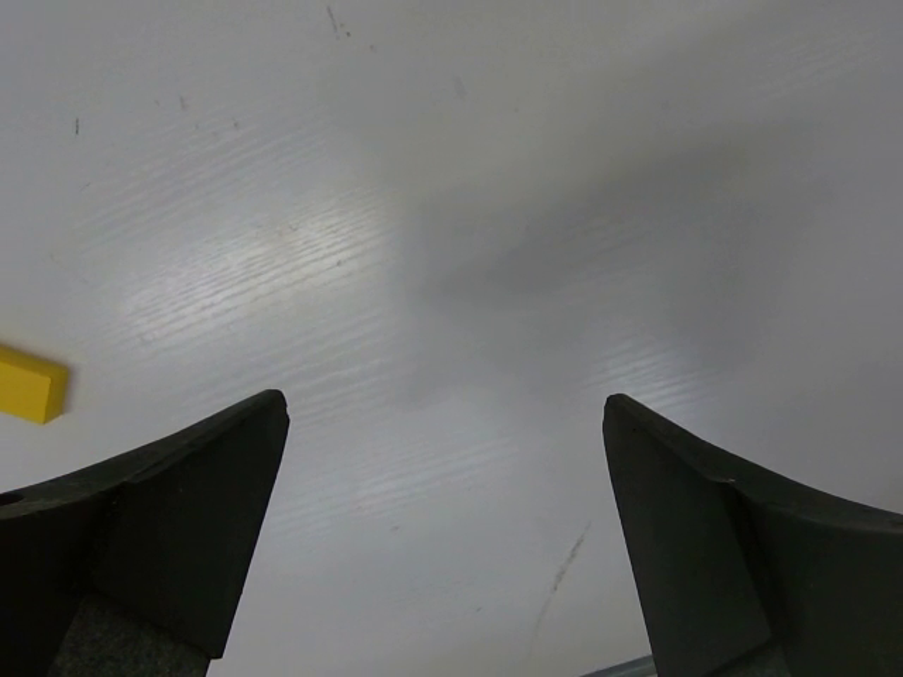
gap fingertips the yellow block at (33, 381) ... 21.0 cm
